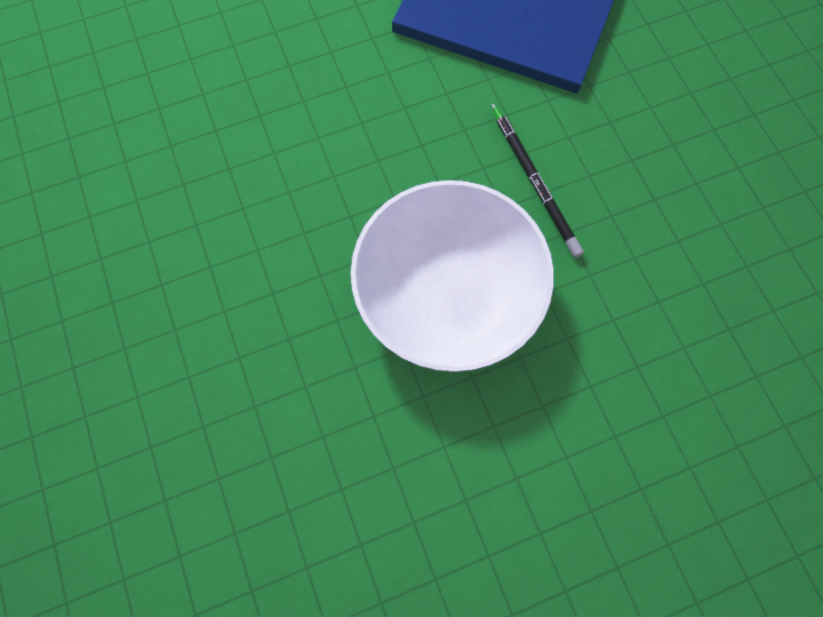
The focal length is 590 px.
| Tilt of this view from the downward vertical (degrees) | 17 |
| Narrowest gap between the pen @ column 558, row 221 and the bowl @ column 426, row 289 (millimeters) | 36 |
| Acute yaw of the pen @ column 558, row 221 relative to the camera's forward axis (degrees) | 24 |
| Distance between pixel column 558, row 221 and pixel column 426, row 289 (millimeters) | 109 |
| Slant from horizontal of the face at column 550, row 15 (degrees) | 0 |
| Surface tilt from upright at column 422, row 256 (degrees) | 88 |
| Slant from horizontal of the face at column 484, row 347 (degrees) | 45 |
